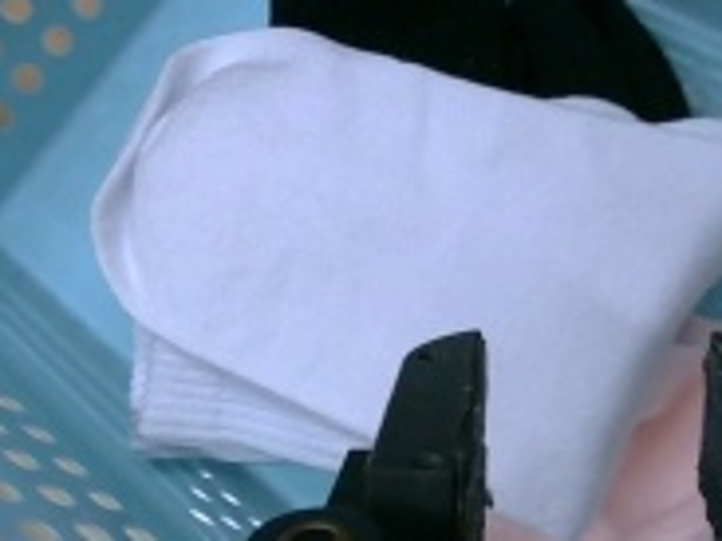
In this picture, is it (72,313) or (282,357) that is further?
(72,313)

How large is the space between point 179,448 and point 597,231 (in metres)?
0.124

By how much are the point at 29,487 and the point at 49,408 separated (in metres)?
0.059

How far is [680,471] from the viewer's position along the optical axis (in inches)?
6.64

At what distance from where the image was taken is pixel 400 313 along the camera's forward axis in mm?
187

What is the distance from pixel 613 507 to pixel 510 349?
0.040 meters

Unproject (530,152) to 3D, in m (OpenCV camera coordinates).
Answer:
(0.036, -0.025, 0.181)

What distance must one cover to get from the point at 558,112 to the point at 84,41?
0.178 metres

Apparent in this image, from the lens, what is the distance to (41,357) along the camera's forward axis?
0.278 m

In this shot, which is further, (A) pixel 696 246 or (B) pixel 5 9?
(B) pixel 5 9

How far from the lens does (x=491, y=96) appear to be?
0.619 feet

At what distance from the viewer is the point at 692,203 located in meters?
0.159

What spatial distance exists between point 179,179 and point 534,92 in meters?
0.086

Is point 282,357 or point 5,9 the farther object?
point 5,9

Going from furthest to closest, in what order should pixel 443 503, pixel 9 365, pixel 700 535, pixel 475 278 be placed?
pixel 9 365 > pixel 475 278 > pixel 700 535 > pixel 443 503

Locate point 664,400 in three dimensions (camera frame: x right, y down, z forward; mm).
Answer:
(63, 27, 170)

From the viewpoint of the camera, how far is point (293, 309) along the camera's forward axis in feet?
0.640

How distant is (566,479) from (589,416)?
13mm

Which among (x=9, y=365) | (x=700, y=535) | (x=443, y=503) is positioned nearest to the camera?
(x=443, y=503)

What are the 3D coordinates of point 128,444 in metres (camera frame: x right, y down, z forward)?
(-0.064, 0.049, 0.252)

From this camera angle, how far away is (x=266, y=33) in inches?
8.61

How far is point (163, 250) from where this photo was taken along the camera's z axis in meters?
0.206

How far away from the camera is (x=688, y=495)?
16.6cm
